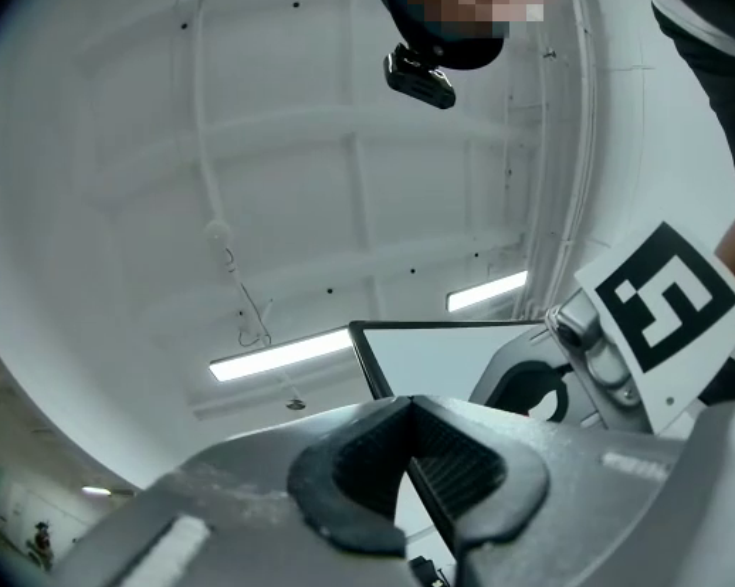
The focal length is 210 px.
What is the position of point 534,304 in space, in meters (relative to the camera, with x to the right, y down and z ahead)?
(2.672, 0.193, 2.839)

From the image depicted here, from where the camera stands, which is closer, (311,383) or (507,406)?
(507,406)

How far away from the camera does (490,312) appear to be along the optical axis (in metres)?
3.086

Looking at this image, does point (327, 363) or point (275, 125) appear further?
point (327, 363)

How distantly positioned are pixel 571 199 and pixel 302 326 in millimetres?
3638

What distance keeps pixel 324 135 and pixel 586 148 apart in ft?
9.684

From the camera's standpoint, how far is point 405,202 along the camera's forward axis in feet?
7.433

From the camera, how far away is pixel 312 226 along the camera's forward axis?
212.2 cm

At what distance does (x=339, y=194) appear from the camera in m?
2.057

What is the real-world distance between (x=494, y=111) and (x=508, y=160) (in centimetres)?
72.4

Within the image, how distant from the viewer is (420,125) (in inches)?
75.05

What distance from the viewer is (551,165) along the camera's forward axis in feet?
6.521

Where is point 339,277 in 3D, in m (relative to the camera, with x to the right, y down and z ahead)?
(-0.308, -0.179, 2.395)

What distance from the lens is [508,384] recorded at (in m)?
0.143

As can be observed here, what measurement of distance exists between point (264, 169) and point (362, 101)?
1.142 metres

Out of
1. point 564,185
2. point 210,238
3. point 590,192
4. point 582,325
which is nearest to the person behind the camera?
point 582,325

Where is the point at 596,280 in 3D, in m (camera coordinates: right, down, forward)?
(0.131, -0.007, 0.082)

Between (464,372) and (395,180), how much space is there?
2.274m

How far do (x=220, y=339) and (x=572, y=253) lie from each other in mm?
4766

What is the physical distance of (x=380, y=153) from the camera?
6.453 feet

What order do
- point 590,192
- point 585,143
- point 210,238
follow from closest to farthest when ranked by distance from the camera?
point 210,238, point 585,143, point 590,192

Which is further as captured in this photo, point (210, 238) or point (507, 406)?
point (210, 238)

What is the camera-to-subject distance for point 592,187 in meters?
1.694
